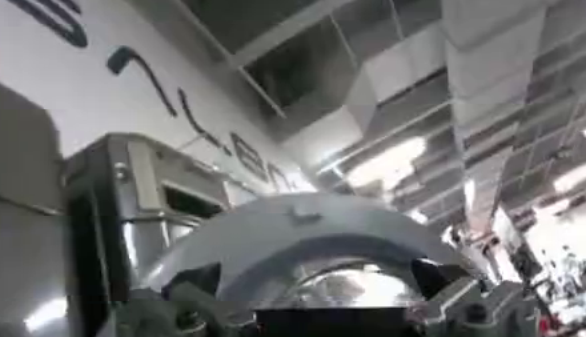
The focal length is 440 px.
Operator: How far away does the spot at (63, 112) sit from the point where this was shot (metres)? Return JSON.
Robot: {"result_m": 1.933}
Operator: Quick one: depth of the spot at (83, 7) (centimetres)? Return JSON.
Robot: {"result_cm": 256.9}
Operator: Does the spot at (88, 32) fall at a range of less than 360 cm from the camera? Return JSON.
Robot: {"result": true}
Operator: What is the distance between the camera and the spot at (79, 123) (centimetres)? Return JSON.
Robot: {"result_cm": 199.7}
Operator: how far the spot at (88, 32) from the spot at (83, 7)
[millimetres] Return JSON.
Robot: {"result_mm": 218}
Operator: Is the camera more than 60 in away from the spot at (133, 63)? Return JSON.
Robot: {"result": true}
